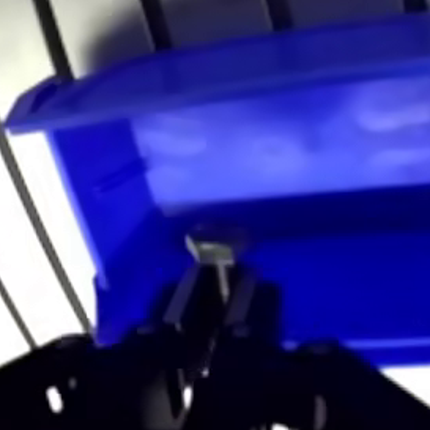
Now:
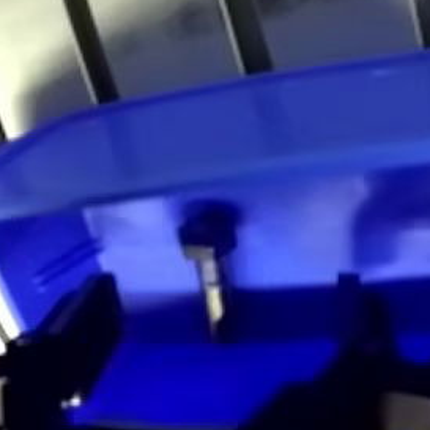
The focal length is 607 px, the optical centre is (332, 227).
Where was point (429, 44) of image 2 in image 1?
[408, 10]
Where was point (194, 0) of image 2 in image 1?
out of view
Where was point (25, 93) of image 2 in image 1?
[92, 41]
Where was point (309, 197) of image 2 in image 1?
[317, 122]
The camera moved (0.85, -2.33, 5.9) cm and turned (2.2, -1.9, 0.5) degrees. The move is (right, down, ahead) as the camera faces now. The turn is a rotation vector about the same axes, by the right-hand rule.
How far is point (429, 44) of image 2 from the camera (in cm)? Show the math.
In image 1: (408, 10)
Lens distortion: too large to triangulate
Depth ≈ 15.8 cm
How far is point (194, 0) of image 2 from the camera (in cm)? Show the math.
In image 1: out of view, so can't triangulate
Depth ≈ 15.7 cm
